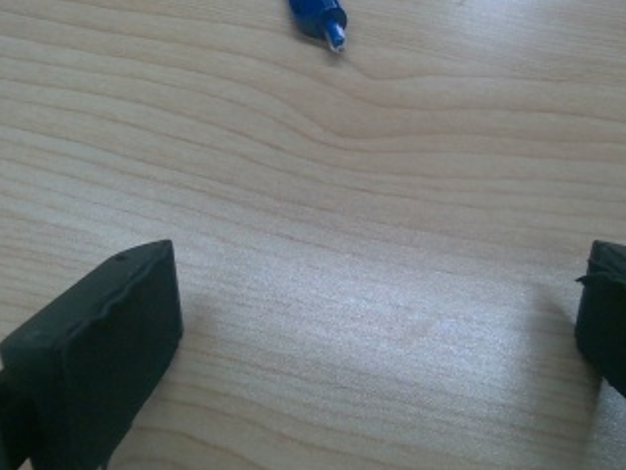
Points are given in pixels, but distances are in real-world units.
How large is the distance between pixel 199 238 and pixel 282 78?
0.193 feet

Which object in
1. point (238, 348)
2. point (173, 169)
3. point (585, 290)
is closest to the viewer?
point (585, 290)

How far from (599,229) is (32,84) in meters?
0.173

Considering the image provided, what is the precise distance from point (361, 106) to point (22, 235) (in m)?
0.100

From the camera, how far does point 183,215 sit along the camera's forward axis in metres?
0.117

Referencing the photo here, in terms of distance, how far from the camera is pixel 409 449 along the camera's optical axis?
0.089m

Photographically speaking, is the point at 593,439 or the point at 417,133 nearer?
the point at 593,439

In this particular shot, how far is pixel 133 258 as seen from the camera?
7.7cm

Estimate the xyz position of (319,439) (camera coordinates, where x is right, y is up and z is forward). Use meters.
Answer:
(0.002, -0.043, 0.092)

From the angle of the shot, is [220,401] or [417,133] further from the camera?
[417,133]

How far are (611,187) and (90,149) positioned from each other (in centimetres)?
14.8

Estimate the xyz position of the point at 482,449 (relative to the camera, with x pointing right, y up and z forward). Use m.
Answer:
(0.036, -0.045, 0.089)

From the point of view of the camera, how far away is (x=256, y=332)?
10.2 cm

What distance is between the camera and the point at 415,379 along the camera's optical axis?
3.76 inches

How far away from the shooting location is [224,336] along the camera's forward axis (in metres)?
0.103

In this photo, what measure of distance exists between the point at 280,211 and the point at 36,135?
7.8cm

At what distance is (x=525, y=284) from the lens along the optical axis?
103 mm

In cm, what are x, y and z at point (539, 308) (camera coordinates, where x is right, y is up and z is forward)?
(5.5, -1.8, 10.0)

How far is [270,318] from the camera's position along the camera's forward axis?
0.104 m

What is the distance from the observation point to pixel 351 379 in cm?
9.6

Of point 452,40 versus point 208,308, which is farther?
point 452,40

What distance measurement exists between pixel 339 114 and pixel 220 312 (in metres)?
0.067

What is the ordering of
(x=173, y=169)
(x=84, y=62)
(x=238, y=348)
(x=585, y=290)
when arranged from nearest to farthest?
(x=585, y=290)
(x=238, y=348)
(x=173, y=169)
(x=84, y=62)
